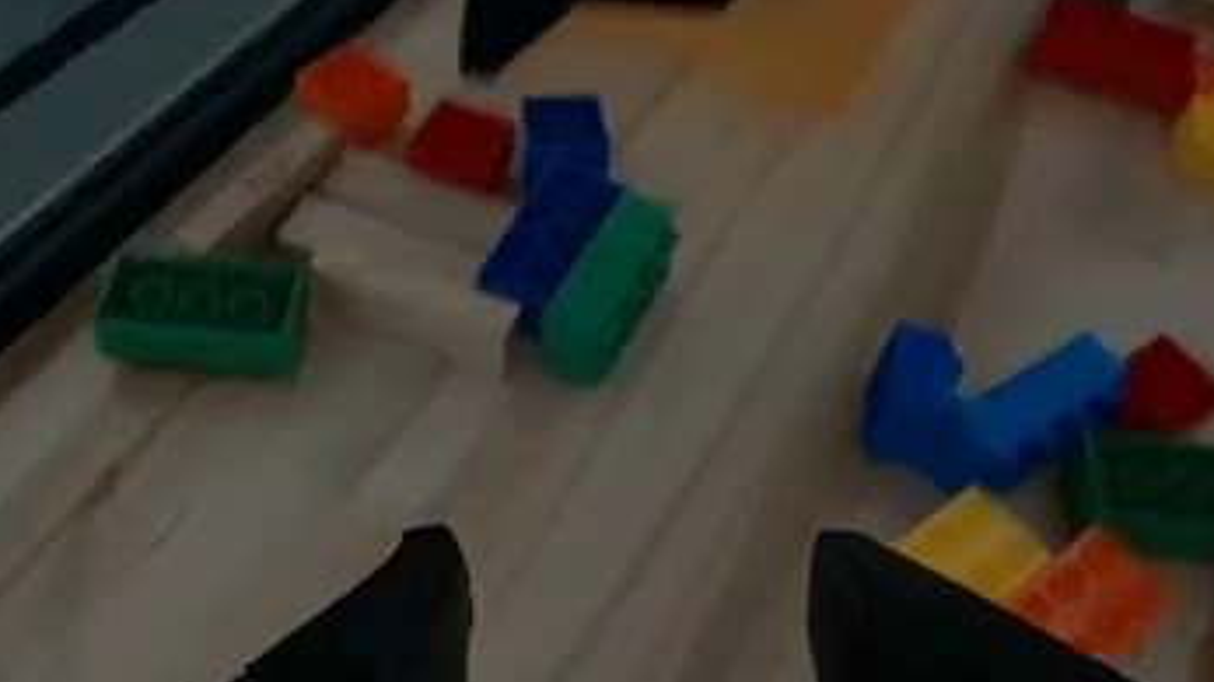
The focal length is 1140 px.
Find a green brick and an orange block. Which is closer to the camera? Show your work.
Green brick: pixel (197, 313), depth ~ 37.1 cm
Orange block: pixel (351, 92), depth ~ 43.9 cm
Comparison: 37.1 < 43.9
Closer to the camera: green brick
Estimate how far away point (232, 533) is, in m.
0.348
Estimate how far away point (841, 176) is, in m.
0.456
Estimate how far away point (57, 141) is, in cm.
160.7
